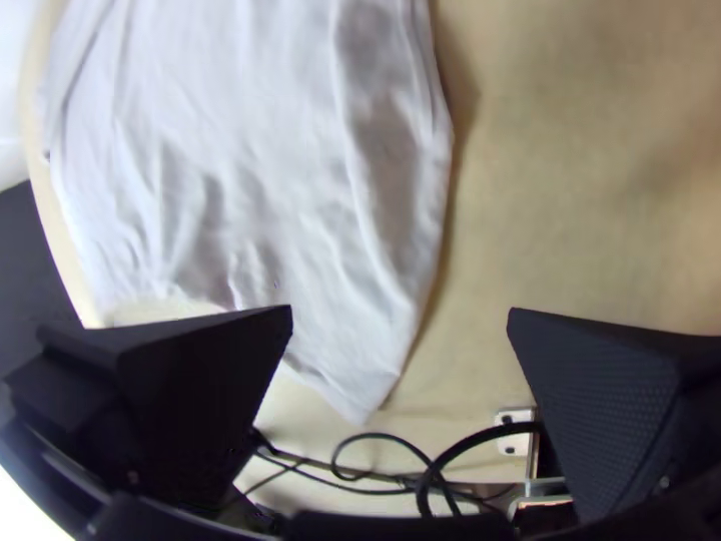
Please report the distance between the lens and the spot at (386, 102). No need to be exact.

~14 cm

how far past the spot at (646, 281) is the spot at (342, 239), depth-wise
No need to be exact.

~6 cm

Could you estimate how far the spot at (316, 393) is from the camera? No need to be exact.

~26 cm

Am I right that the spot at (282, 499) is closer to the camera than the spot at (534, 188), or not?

No

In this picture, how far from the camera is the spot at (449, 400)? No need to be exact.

~21 cm

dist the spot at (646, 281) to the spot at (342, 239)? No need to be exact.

~16 cm

